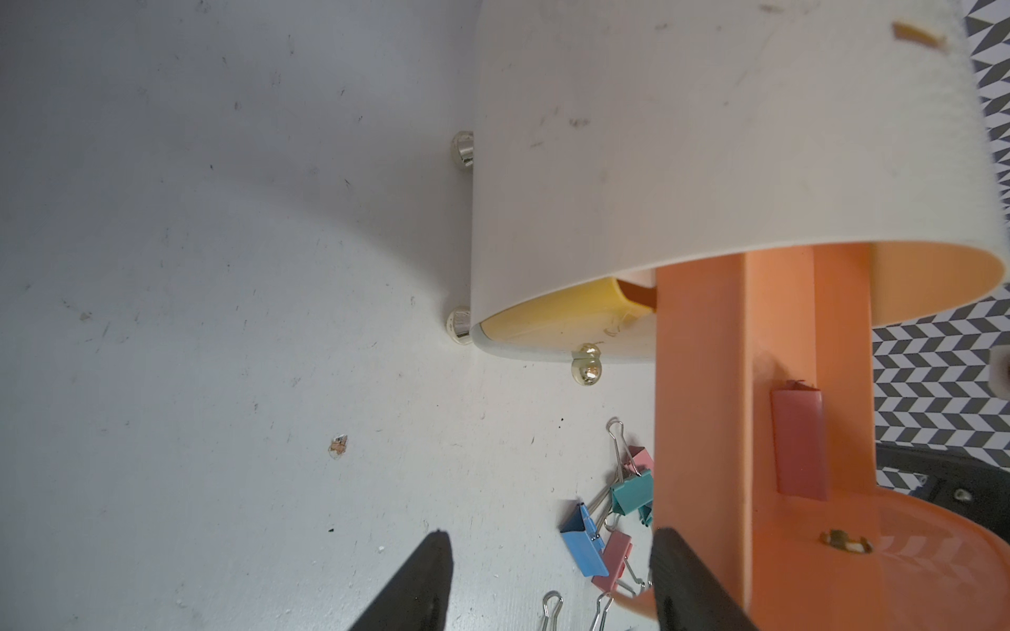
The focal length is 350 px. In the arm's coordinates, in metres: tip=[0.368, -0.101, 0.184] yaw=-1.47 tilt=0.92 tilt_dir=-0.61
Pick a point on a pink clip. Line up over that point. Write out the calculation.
Pink clip: pixel (614, 558)
Where the gripper would land: (361, 462)
Error right in the picture ≈ 0.233 m
Error up in the picture ≈ -0.103 m
Picture right, in the arm's axes = (cos(yaw), sin(yaw)) = (cos(-1.47), sin(-1.47)) = (0.101, -0.995)
Picture up, in the arm's axes = (-sin(yaw), cos(yaw)) = (0.995, 0.101)
Move = error right · picture right + error up · picture up = 0.233 · (0.101, -0.995) + (-0.103) · (0.995, 0.101) = (-0.079, -0.242) m
Target = tip + move = (0.368, -0.101) + (-0.079, -0.242) = (0.289, -0.343) m
Length of the move = √((-0.079)² + (-0.242)²) = 0.255 m
Lined up before moving (within 0.02 m)? 0.255 ≥ 0.02, so no
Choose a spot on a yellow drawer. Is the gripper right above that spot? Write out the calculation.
Yellow drawer: pixel (563, 322)
Where the gripper would land: (361, 462)
Error right in the picture ≈ 0.030 m
Error up in the picture ≈ 0.062 m
Picture right, in the arm's axes = (cos(yaw), sin(yaw)) = (cos(-1.47), sin(-1.47)) = (0.101, -0.995)
Picture up, in the arm's axes = (-sin(yaw), cos(yaw)) = (0.995, 0.101)
Move = error right · picture right + error up · picture up = 0.030 · (0.101, -0.995) + 0.062 · (0.995, 0.101) = (0.065, -0.024) m
Target = tip + move = (0.368, -0.101) + (0.065, -0.024) = (0.433, -0.125) m
Length of the move = √(0.065² + (-0.024)²) = 0.069 m
Lined up (within 0.02 m)? 0.069 ≥ 0.02, so no
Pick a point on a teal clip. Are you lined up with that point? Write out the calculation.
Teal clip: pixel (632, 492)
Where the gripper would land: (361, 462)
Error right in the picture ≈ 0.248 m
Error up in the picture ≈ -0.047 m
Picture right, in the arm's axes = (cos(yaw), sin(yaw)) = (cos(-1.47), sin(-1.47)) = (0.101, -0.995)
Picture up, in the arm's axes = (-sin(yaw), cos(yaw)) = (0.995, 0.101)
Move = error right · picture right + error up · picture up = 0.248 · (0.101, -0.995) + (-0.047) · (0.995, 0.101) = (-0.022, -0.252) m
Target = tip + move = (0.368, -0.101) + (-0.022, -0.252) = (0.346, -0.353) m
Length of the move = √((-0.022)² + (-0.252)²) = 0.253 m
Lined up (within 0.02 m)? 0.253 ≥ 0.02, so no
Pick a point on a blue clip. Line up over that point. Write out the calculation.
Blue clip: pixel (584, 540)
Where the gripper would land: (361, 462)
Error right in the picture ≈ 0.177 m
Error up in the picture ≈ -0.074 m
Picture right, in the arm's axes = (cos(yaw), sin(yaw)) = (cos(-1.47), sin(-1.47)) = (0.101, -0.995)
Picture up, in the arm's axes = (-sin(yaw), cos(yaw)) = (0.995, 0.101)
Move = error right · picture right + error up · picture up = 0.177 · (0.101, -0.995) + (-0.074) · (0.995, 0.101) = (-0.056, -0.184) m
Target = tip + move = (0.368, -0.101) + (-0.056, -0.184) = (0.312, -0.285) m
Length of the move = √((-0.056)² + (-0.184)²) = 0.192 m
Lined up before moving (within 0.02 m)? 0.192 ≥ 0.02, so no
